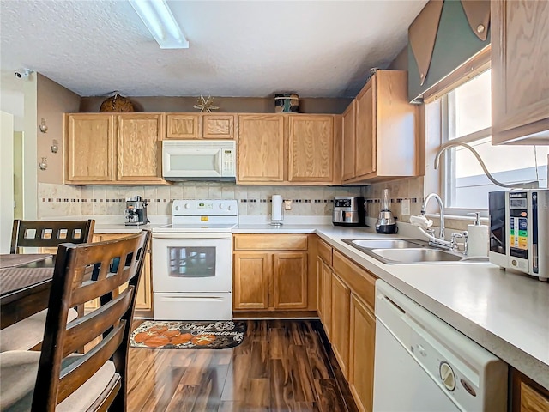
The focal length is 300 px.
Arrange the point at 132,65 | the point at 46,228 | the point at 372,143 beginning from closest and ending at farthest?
the point at 46,228 < the point at 372,143 < the point at 132,65

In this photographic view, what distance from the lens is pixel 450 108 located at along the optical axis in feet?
6.30

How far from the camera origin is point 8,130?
2838 millimetres

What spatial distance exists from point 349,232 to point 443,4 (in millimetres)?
1605

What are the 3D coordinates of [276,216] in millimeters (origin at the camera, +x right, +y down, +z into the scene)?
(23, 113, 3205)

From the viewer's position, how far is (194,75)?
2.77 meters

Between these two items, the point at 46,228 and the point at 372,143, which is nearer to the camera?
the point at 46,228

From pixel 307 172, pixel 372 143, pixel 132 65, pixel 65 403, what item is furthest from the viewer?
pixel 307 172

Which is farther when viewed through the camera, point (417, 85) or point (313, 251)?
point (313, 251)

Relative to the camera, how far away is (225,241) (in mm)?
2742

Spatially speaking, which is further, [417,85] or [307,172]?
[307,172]

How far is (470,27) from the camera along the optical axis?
1376 mm

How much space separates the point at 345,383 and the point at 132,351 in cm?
152

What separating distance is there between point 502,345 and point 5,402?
3.94ft

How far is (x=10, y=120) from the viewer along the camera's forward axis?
2.87m

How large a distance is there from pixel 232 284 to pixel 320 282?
798 millimetres

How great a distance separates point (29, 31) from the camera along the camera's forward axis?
208 centimetres

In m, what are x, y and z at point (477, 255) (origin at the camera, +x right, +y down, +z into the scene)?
(0.88, 0.21, 1.31)

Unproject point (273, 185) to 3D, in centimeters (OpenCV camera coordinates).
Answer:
(-1, -22, 332)

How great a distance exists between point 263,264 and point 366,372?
1508 mm

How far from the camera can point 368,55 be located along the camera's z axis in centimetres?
237

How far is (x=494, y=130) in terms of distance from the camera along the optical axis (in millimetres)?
1078

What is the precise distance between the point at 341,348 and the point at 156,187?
2.52 m
